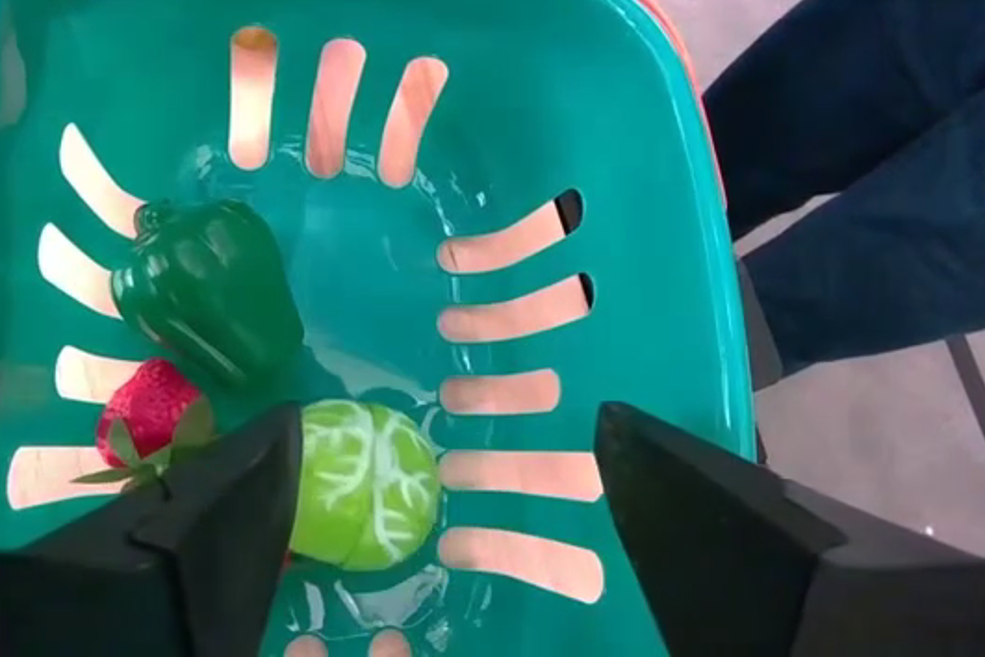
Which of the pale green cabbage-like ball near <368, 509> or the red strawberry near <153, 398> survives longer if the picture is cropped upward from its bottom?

the red strawberry

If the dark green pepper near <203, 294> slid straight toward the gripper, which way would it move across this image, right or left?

right

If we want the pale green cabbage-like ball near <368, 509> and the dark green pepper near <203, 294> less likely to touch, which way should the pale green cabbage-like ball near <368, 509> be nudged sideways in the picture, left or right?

right

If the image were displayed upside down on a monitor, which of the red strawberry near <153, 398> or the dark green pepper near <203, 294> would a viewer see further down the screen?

the dark green pepper

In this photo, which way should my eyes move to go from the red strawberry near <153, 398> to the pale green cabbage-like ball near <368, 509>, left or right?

right

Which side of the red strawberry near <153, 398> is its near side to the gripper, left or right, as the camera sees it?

right

